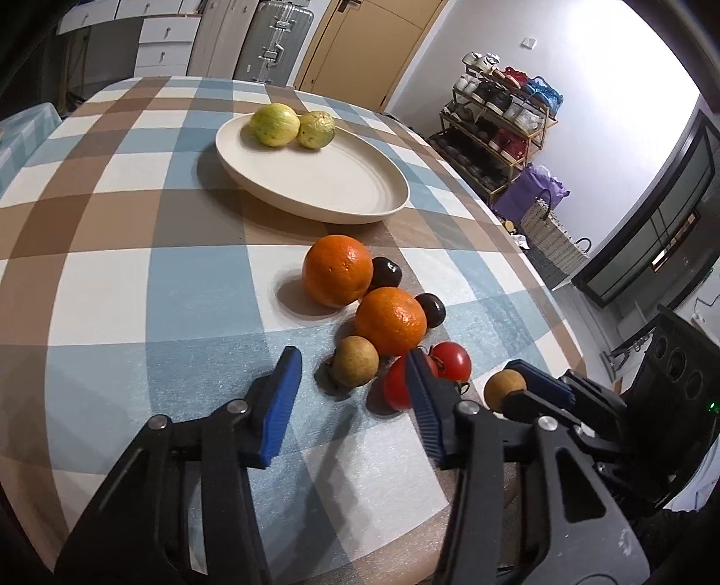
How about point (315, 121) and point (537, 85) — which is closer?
point (315, 121)

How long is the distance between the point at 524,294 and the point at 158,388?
44.0 cm

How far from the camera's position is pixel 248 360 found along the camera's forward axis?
15.1 cm

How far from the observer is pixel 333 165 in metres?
0.326

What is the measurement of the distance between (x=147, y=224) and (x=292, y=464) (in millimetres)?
199

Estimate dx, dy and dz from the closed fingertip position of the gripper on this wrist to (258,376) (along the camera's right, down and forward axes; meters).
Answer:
(-0.055, 0.020, 0.017)

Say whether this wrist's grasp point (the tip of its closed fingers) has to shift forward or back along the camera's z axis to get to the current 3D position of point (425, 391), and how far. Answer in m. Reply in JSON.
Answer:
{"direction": "back", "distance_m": 0.041}

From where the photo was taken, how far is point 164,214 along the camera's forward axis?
185 mm

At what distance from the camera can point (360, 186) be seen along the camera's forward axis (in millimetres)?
315

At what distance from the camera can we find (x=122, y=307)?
129mm

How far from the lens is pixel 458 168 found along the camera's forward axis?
5.973 feet

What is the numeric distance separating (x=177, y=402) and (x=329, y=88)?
2.888 meters

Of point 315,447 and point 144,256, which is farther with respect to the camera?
point 144,256

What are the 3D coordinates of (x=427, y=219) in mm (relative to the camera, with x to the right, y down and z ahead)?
(101, -84, 359)

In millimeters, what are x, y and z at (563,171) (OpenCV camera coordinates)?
(1490, -784, 1424)

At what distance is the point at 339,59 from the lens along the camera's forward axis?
198.4 centimetres

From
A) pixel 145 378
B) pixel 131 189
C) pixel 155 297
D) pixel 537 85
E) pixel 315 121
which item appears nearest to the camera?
pixel 145 378

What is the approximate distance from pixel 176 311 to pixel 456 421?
16.2 centimetres

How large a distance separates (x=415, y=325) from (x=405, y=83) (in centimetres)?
313.3

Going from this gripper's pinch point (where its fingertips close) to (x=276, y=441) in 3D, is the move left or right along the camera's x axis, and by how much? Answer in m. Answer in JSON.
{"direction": "left", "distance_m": 0.024}

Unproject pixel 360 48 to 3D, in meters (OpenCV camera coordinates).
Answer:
(0.073, -2.212, 1.930)

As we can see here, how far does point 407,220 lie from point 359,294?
0.179 metres

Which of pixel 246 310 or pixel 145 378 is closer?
pixel 145 378

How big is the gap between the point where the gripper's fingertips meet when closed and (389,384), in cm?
4.6

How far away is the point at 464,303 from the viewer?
27.6cm

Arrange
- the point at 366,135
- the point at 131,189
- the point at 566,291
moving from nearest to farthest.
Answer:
the point at 131,189 → the point at 366,135 → the point at 566,291

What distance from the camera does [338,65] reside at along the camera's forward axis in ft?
6.714
